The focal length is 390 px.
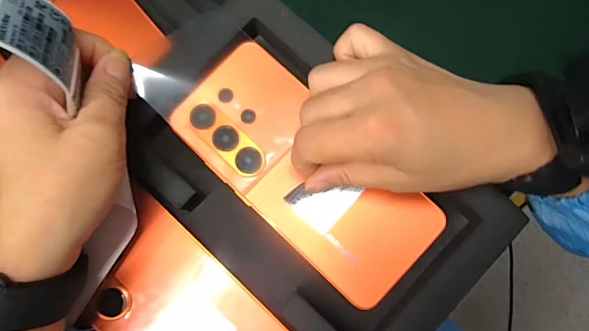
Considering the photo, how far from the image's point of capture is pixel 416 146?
7.09 inches

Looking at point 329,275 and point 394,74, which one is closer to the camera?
point 394,74

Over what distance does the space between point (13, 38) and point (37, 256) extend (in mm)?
88

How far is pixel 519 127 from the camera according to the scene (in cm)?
18.8

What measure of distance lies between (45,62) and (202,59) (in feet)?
0.319

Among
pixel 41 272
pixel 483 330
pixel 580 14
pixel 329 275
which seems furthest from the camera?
pixel 483 330

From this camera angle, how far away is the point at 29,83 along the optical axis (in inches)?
6.79

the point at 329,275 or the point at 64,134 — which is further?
the point at 329,275

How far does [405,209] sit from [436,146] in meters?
0.065

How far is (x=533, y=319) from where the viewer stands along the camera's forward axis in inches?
24.84

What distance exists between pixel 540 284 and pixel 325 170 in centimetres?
59.1

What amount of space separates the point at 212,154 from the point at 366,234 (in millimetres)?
105

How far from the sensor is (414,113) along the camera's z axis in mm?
180

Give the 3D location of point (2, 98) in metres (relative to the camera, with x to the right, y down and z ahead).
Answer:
(-0.121, -0.028, 0.168)

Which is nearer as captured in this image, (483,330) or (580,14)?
(580,14)

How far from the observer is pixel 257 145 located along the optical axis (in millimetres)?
243

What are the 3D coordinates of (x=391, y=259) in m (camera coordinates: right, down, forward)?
(0.058, 0.057, 0.232)

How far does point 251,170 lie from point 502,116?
0.462 feet

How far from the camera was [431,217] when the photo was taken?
9.15 inches

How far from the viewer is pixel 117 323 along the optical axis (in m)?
0.229

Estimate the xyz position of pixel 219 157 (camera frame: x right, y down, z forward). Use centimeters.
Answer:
(-4.5, -0.5, 24.1)

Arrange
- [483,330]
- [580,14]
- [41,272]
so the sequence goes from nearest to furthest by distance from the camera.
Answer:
[41,272] < [580,14] < [483,330]

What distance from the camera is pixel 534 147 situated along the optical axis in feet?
0.608
